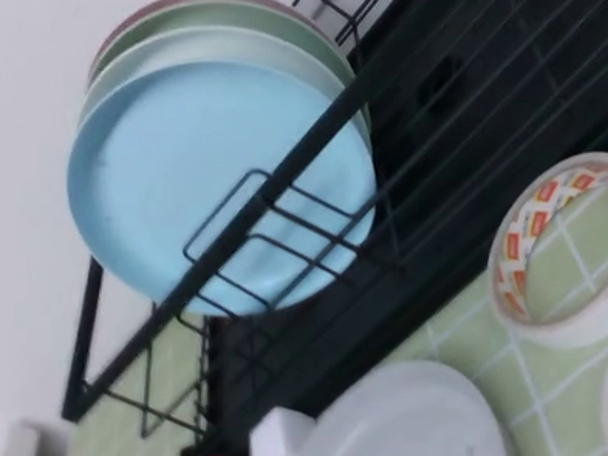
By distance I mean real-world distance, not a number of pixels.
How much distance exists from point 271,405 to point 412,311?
116mm

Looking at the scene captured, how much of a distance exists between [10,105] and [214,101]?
0.291 meters

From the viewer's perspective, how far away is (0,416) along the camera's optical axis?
1021 millimetres

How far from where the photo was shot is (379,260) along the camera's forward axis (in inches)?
19.97

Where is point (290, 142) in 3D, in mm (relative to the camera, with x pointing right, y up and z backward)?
(-8, 51, -565)

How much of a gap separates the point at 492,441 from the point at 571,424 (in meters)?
0.045

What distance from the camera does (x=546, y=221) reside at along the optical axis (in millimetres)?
479

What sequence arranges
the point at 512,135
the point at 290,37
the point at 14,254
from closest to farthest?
1. the point at 512,135
2. the point at 290,37
3. the point at 14,254

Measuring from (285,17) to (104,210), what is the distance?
16.3cm

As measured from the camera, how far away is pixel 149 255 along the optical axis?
0.613m

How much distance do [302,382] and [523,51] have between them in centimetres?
22.9

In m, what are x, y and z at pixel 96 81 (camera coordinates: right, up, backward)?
(-0.120, 0.085, -0.553)

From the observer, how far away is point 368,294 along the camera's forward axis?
1.765 ft

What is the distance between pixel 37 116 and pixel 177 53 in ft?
0.960

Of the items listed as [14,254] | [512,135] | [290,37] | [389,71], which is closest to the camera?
[389,71]

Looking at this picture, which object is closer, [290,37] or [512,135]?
[512,135]

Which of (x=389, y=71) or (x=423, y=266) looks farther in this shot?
(x=423, y=266)

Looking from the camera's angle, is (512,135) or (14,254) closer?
(512,135)

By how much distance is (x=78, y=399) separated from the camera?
566 mm

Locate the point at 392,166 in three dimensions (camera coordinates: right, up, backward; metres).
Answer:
(0.056, 0.039, -0.600)

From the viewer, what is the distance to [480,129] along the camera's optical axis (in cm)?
51.8

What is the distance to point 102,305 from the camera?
2.973 feet

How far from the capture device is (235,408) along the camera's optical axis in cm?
61.0
